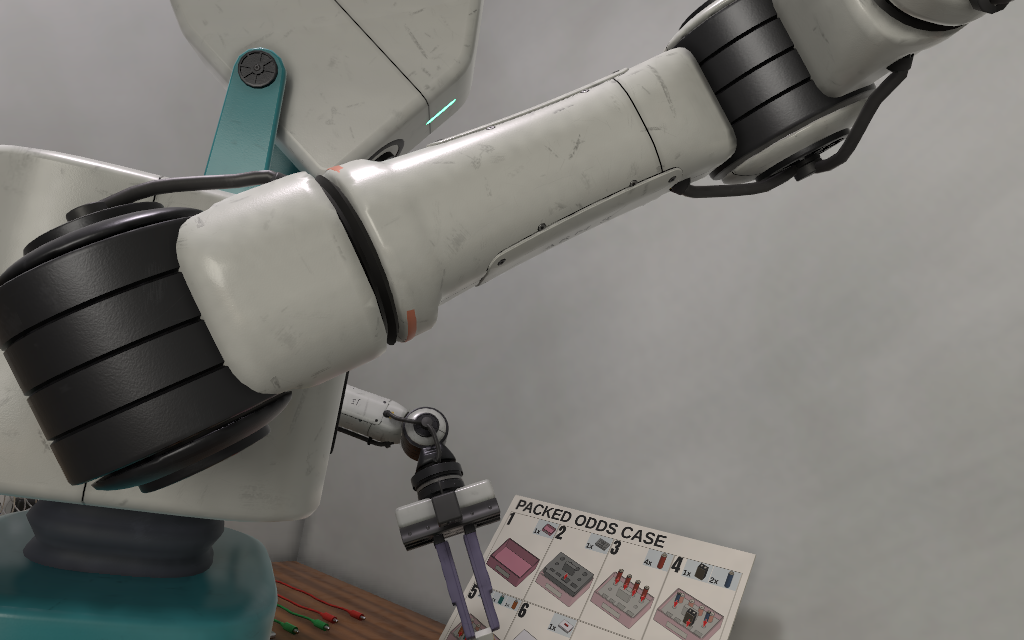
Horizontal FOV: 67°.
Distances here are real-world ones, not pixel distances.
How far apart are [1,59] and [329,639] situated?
107.9 cm

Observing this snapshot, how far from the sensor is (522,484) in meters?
1.400

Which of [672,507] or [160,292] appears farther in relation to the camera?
[672,507]

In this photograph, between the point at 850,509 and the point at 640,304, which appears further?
the point at 640,304

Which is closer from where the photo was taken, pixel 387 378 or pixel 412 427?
pixel 412 427

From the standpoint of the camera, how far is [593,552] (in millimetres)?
1170

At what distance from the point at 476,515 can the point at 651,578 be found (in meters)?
0.288

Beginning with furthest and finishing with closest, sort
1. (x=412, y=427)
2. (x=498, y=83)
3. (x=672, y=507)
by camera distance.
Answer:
(x=498, y=83)
(x=672, y=507)
(x=412, y=427)

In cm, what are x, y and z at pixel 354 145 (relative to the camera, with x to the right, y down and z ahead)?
(-10.7, -11.9, 52.8)

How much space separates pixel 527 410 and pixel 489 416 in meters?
0.092

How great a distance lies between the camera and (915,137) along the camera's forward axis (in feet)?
3.596

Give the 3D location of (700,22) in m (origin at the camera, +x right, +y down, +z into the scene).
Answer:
(0.089, -0.140, 0.366)

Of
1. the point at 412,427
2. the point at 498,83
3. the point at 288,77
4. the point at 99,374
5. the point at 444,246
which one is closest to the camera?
the point at 99,374

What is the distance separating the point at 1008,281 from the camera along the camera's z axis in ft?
3.239

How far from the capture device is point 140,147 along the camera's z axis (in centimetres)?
144.4

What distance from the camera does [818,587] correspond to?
1052 mm

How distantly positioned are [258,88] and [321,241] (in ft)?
0.911

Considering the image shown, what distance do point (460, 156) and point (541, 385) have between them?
1120 mm

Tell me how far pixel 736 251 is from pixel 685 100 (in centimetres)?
92.7

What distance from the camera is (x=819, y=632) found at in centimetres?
104.0

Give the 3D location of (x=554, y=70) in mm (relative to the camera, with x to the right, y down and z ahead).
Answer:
(86, -503, 1566)

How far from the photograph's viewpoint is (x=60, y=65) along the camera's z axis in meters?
1.335

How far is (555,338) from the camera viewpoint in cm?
142.2
